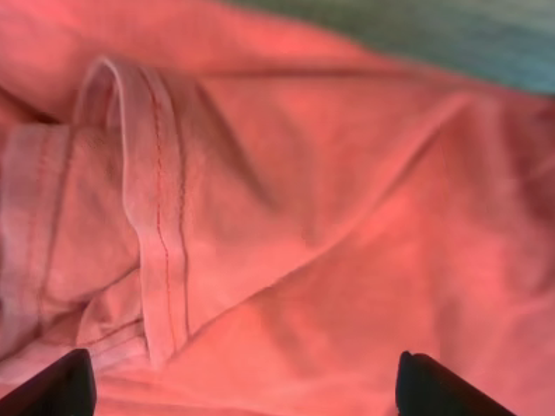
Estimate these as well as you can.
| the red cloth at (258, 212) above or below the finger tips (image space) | Above. |
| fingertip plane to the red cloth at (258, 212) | 7 cm. |
